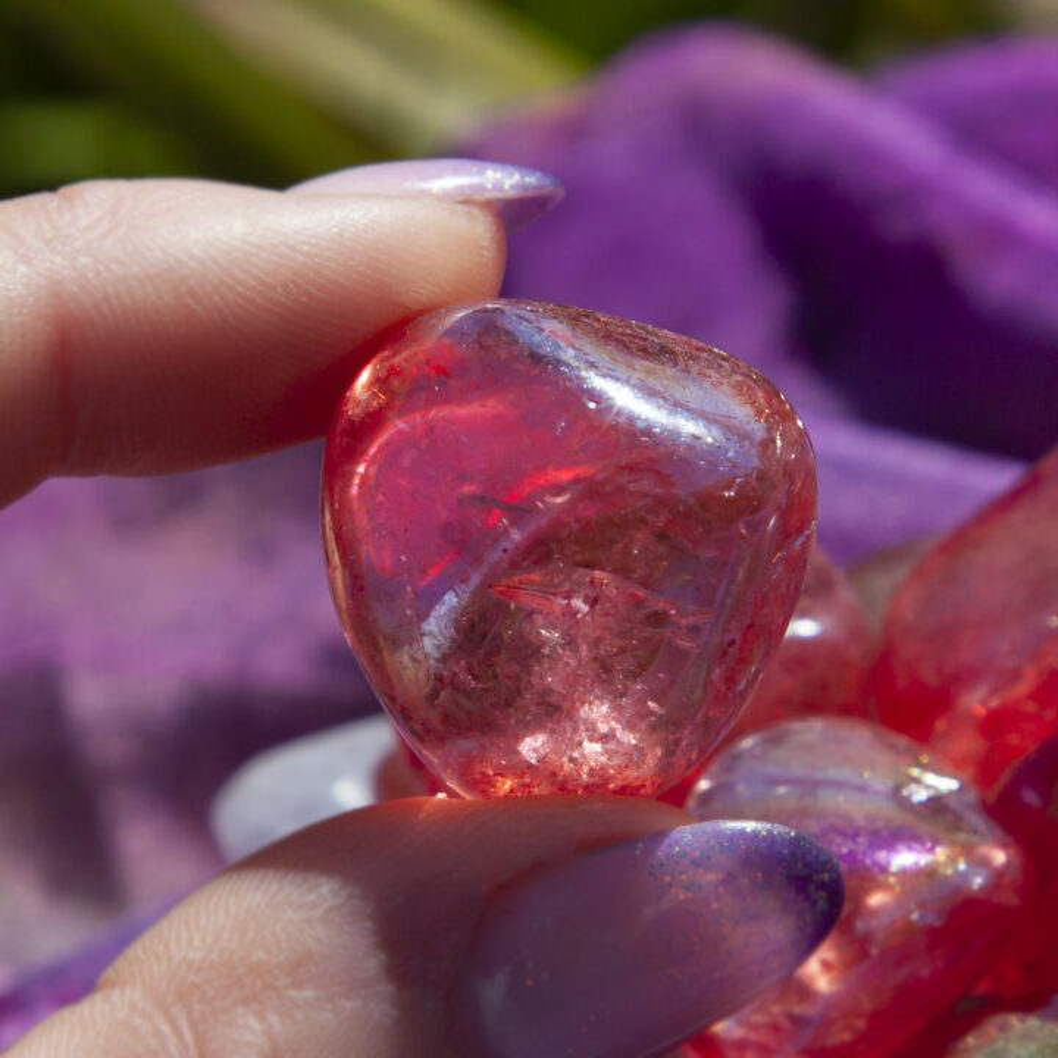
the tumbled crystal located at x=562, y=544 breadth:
1.0 in
